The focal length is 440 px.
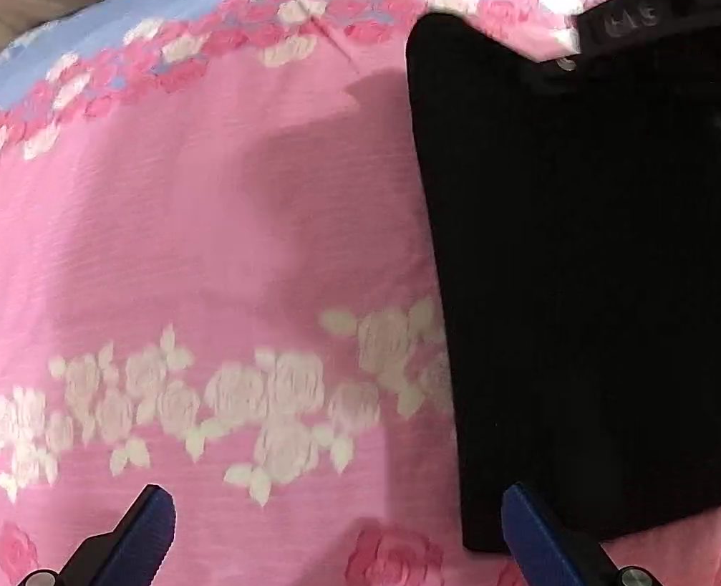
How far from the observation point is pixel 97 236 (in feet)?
0.68

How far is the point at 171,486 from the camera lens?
0.15 meters

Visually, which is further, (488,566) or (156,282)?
(156,282)

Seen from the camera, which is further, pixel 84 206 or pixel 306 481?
pixel 84 206

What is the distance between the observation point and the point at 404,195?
193 mm

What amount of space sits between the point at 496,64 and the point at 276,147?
115 mm

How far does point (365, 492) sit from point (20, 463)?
0.572ft

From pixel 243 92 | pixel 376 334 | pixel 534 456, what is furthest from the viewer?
pixel 243 92

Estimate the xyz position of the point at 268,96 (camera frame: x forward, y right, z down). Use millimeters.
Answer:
(229, -49, -112)

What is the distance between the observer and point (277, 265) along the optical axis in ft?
0.61

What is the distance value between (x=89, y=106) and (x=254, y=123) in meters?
0.15

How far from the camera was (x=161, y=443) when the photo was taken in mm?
160

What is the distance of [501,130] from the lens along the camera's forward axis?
172 millimetres

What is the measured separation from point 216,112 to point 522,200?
17.1cm

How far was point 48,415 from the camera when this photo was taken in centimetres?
16.9

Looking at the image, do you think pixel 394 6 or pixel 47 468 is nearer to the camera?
pixel 47 468

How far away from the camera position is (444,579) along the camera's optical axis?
132 millimetres

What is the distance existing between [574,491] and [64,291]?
0.25m

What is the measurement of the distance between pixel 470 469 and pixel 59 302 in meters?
0.21

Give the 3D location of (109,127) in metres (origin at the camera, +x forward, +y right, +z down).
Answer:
(0.240, -0.158, -0.114)

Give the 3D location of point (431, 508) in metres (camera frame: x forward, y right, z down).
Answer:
(0.143, 0.026, 0.076)

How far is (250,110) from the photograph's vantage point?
226 mm

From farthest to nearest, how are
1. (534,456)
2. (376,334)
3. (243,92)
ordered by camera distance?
(243,92), (376,334), (534,456)
